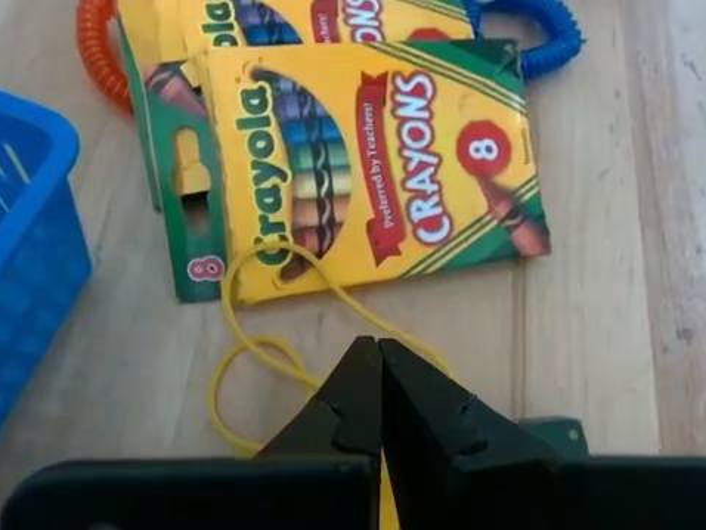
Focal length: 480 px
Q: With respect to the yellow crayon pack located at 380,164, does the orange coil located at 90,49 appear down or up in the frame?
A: Up
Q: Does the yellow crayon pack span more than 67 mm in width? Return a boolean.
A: True
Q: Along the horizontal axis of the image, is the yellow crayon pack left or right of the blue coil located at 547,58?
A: Left
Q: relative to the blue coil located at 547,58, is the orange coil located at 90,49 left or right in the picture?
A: Left
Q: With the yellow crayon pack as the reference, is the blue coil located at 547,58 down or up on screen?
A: Up
